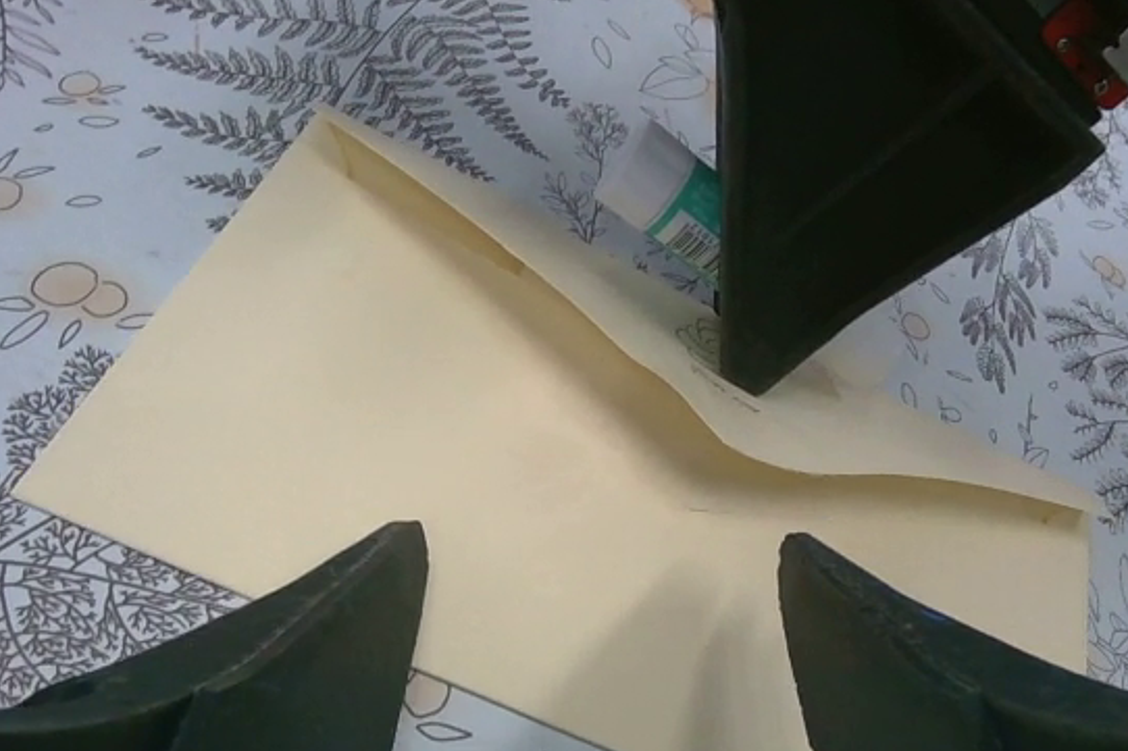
Can I get the width of the small white cap at (652, 165)? Use m. Digits only. 0.014
